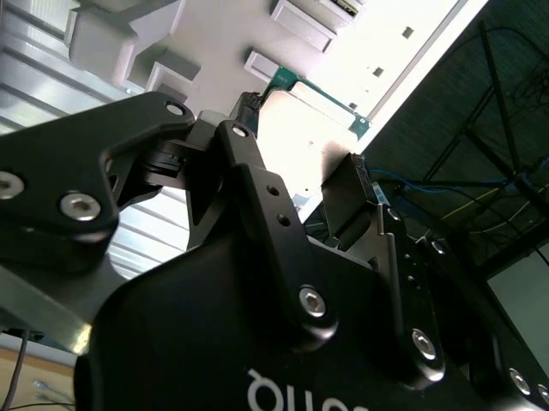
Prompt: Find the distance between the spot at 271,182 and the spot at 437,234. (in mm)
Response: They're about 1559 millimeters apart.

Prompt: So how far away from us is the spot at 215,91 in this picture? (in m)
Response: I'd estimate 0.33 meters.

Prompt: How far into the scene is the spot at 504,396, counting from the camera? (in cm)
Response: About 9 centimeters from the camera.

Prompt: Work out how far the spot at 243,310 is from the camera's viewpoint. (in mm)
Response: Depth: 69 millimeters.

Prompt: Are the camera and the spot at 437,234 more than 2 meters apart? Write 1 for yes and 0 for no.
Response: 0

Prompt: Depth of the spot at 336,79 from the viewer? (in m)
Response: Approximately 0.32 meters.

